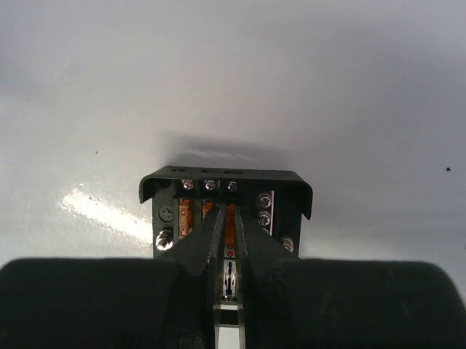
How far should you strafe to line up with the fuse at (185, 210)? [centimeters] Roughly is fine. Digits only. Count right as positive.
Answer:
-2
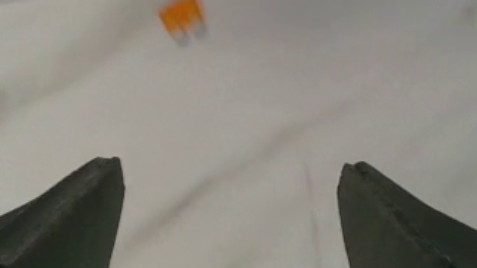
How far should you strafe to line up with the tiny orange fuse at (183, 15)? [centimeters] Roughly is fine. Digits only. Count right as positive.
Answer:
-2
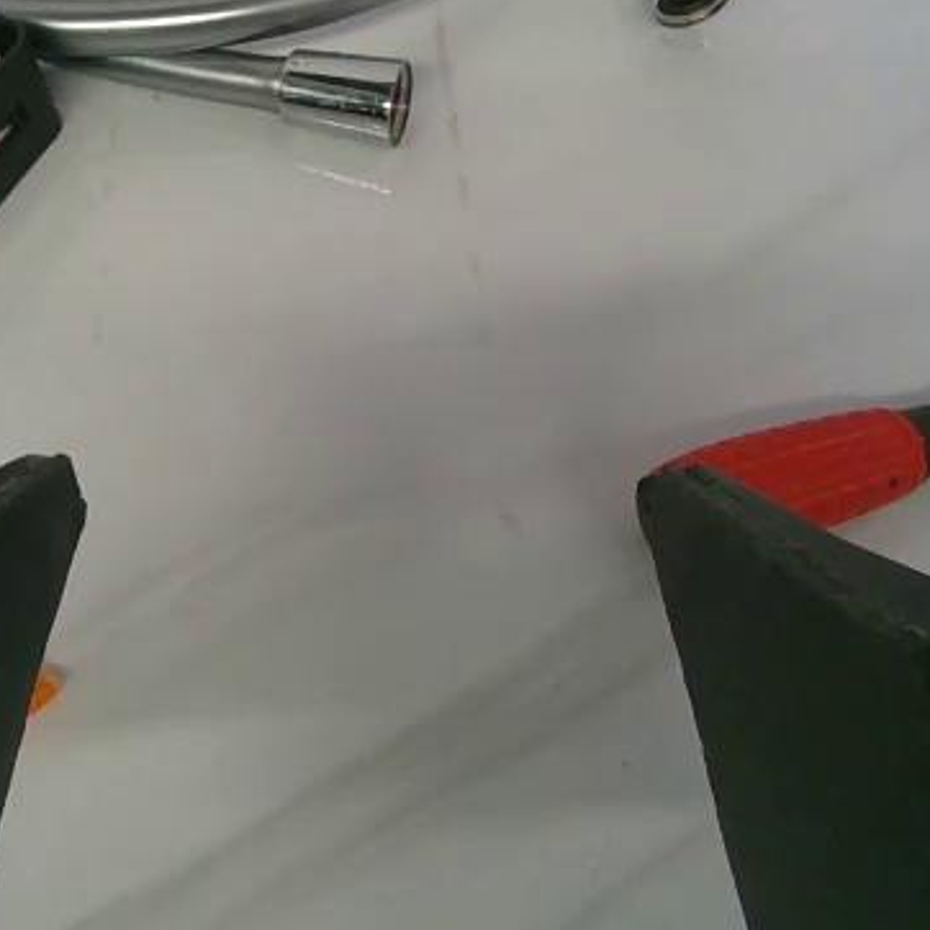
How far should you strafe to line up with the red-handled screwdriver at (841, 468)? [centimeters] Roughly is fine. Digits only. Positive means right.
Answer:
10
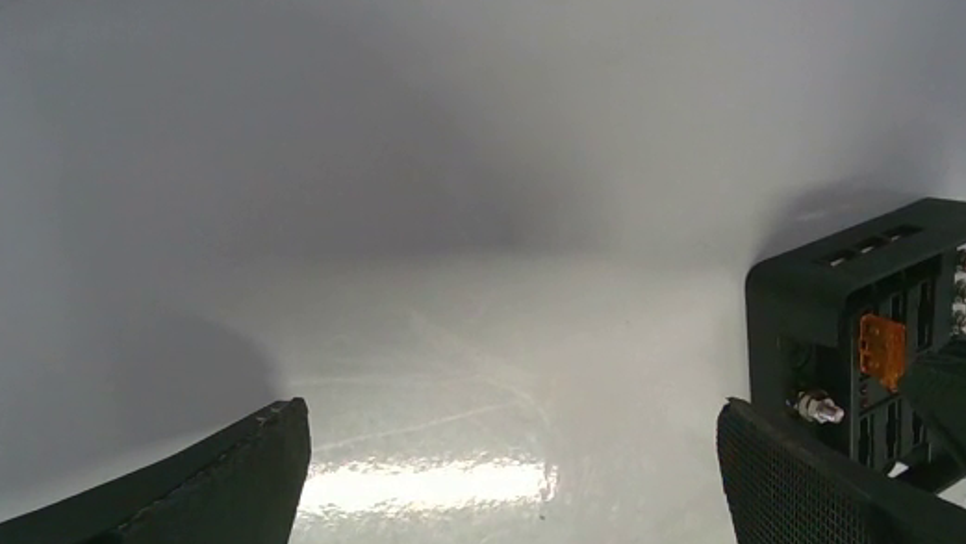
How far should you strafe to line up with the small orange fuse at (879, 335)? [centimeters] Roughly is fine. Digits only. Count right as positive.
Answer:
11
